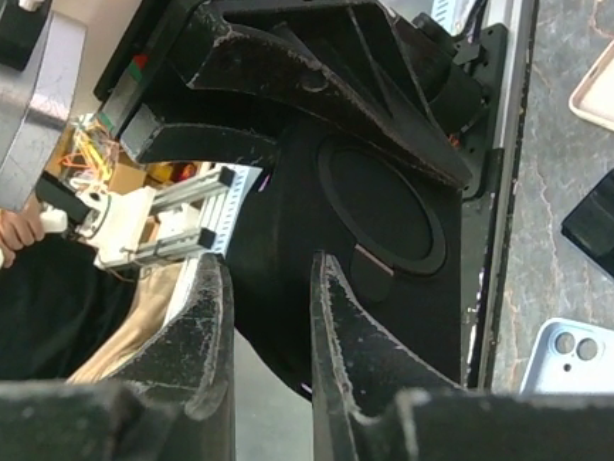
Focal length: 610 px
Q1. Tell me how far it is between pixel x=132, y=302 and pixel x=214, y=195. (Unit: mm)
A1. 373 millimeters

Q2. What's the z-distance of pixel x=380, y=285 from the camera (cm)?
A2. 18.0 centimeters

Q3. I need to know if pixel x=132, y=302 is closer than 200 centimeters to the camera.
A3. Yes

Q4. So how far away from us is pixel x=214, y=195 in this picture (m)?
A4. 1.015 meters

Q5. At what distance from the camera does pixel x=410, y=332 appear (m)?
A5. 0.181 meters

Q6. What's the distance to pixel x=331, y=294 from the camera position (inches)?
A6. 4.5 inches

